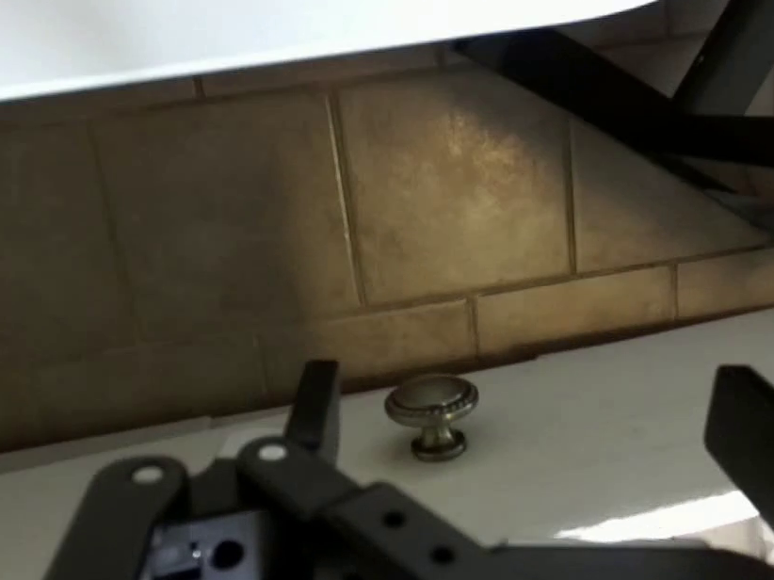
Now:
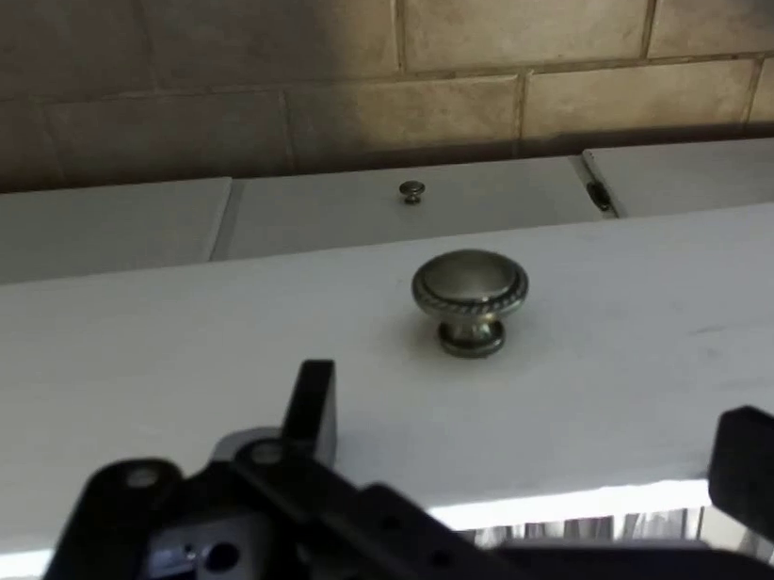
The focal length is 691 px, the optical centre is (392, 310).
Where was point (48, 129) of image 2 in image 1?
[33, 390]
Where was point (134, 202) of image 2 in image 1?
[115, 450]
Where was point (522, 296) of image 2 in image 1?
[473, 400]
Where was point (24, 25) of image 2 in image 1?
[18, 300]
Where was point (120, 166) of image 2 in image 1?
[102, 418]
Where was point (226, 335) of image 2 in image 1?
hidden
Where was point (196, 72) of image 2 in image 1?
[175, 324]
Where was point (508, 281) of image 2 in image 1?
[461, 390]
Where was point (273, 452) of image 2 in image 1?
on the gripper
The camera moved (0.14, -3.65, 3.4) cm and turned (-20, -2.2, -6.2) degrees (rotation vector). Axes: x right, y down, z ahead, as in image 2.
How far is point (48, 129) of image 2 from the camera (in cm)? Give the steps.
Match in image 1: (33, 390)
Lens distortion: small
Without the rotation = (33, 390) rotated by (20, 2.2, 6.2) degrees = (62, 108)
Shift in y = 108 - 129 = -21 px
Pixels from centre = 108 - 310 = -202 px
Depth = (focal length × move down - pixels from centre × move ahead) / shift = (691 × (-3.65) - (-202) × 3.4) / (-21) = (-2522.15 - (-686.8)) / (-21) = -1835.35 / (-21) = 87.4 cm
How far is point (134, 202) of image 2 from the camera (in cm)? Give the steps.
Match in image 1: (115, 450)
Lens distortion: small
Without the rotation = (115, 450) rotated by (20, 2.2, 6.2) degrees = (146, 177)
Shift in y = 177 - 202 = -25 px
Pixels from centre = 177 - 310 = -133 px
Depth = (focal length × move down - pixels from centre × move ahead) / shift = (691 × (-3.65) - (-133) × 3.4) / (-25) = (-2522.15 - (-452.2)) / (-25) = -2069.95 / (-25) = 82.8 cm
